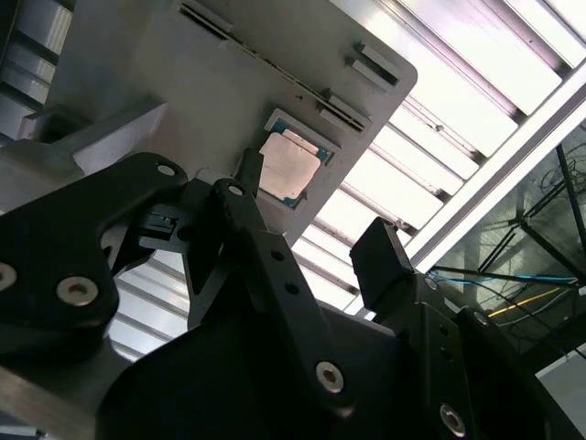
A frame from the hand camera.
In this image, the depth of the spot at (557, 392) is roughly 110.1 cm.
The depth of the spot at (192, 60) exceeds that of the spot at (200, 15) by 3.2 cm.
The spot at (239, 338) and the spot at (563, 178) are 132.8 cm apart.
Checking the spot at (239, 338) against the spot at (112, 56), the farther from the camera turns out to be the spot at (112, 56).
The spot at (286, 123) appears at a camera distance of 25.6 cm.
